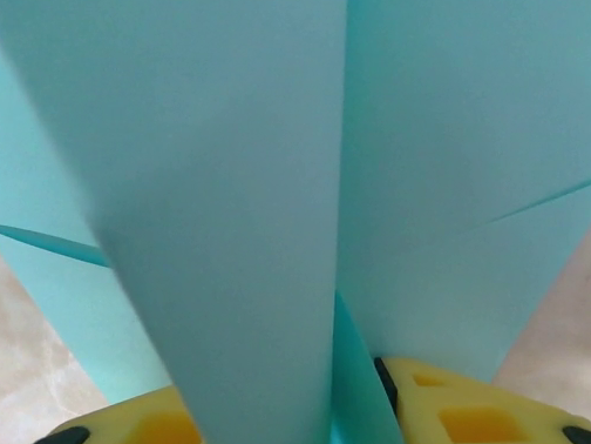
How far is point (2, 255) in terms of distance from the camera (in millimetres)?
87

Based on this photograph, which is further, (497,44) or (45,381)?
(45,381)

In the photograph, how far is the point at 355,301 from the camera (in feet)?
0.287

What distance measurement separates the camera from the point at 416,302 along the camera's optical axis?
0.087m

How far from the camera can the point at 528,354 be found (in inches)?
3.56

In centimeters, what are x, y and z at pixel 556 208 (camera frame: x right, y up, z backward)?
(4.8, 0.2, -8.2)

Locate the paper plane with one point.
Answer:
(183, 152)

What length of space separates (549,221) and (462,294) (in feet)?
0.069

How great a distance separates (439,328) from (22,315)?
0.261 feet

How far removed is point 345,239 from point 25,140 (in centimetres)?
5.8

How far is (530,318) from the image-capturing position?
3.48 inches

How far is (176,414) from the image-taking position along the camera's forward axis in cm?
7.3

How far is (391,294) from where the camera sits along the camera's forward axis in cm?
8.7

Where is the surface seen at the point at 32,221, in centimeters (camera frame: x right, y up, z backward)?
(-4.7, 0.0, -8.5)

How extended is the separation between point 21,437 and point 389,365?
7.7 centimetres

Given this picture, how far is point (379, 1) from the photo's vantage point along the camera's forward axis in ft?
0.239
